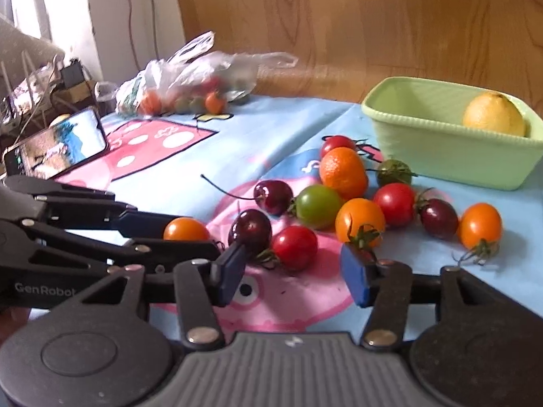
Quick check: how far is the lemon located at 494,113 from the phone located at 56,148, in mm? 503 millimeters.
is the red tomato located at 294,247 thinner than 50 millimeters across Yes.
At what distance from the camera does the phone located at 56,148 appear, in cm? 31 centimeters.
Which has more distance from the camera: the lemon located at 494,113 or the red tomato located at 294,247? The lemon.
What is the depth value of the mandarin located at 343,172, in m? 0.20 meters.
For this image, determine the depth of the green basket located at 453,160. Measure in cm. 21 centimeters.
